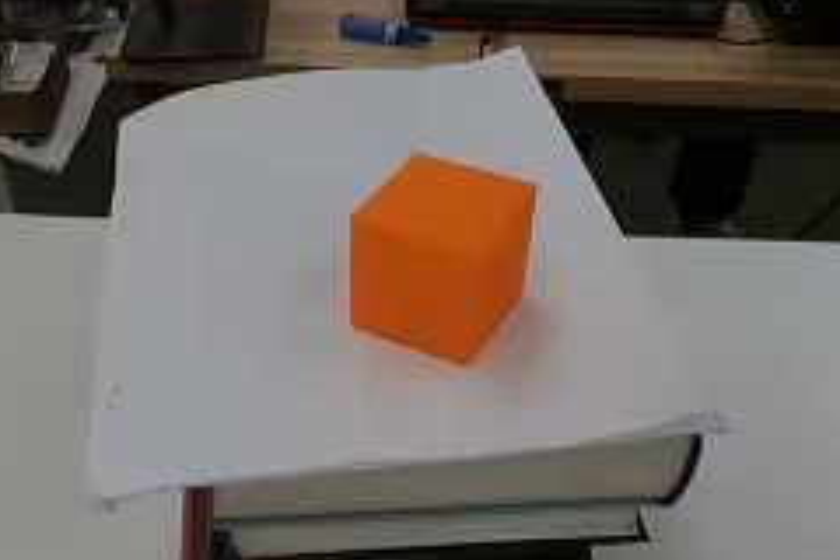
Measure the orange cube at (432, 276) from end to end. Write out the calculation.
Actual span ≈ 6.8 cm
Edge pixels: (415, 347), (460, 167)
Span in pixels = sqrt((460 - 415)^2 + (347 - 167)^2) = 186 px
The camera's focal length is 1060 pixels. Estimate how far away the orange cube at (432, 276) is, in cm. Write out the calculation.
Distance from the camera = focal length * actual span / span in pixels = 1060 * 6.8 / 186 = 38.8 cm
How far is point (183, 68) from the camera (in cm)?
120.6
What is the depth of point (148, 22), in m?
1.26
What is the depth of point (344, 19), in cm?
124.1
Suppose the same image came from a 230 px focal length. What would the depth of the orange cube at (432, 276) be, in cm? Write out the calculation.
Distance from the camera = focal length * actual span / span in pixels = 230 * 6.8 / 186 = 8.4 cm
